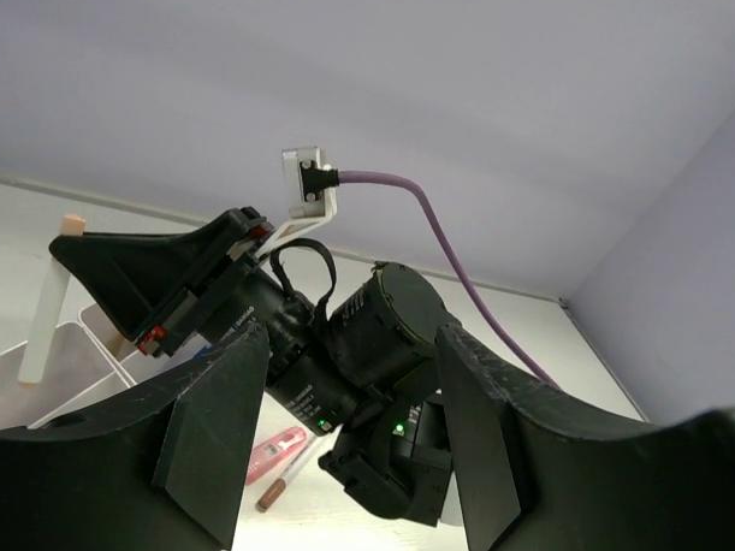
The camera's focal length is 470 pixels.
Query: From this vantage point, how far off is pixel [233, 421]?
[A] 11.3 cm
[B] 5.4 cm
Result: [A]
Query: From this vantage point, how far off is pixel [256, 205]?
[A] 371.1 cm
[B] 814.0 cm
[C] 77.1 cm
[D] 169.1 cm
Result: [C]
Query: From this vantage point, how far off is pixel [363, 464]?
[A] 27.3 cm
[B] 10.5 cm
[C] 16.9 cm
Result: [A]
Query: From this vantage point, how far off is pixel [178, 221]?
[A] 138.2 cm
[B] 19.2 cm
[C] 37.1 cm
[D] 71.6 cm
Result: [D]
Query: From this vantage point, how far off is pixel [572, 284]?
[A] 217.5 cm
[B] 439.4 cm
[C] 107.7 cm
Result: [C]
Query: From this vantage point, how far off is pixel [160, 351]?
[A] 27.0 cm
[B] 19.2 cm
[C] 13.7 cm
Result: [A]
